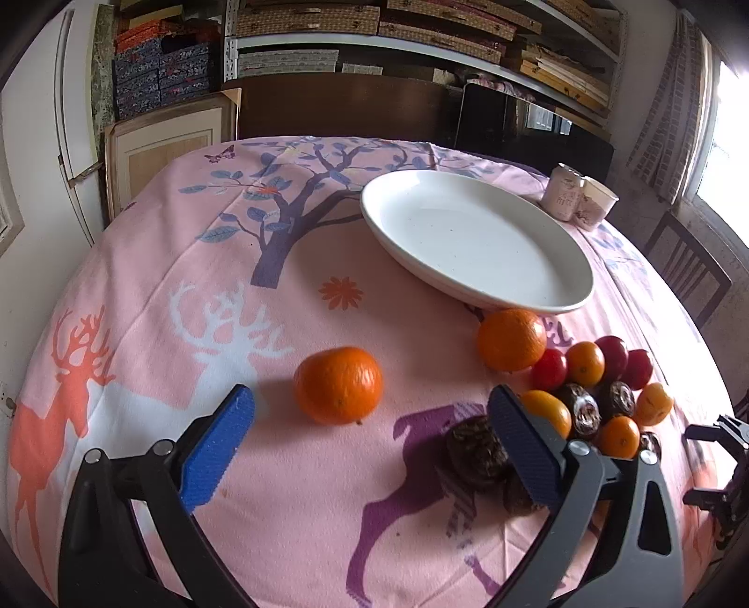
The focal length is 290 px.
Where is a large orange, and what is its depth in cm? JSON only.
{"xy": [336, 383], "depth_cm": 12.6}
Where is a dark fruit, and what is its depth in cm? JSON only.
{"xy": [612, 347], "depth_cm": 16.9}
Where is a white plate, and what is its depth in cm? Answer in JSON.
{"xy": [480, 243], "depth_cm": 28.3}
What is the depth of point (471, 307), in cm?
22.1
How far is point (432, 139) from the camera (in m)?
1.020
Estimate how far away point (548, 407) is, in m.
0.132
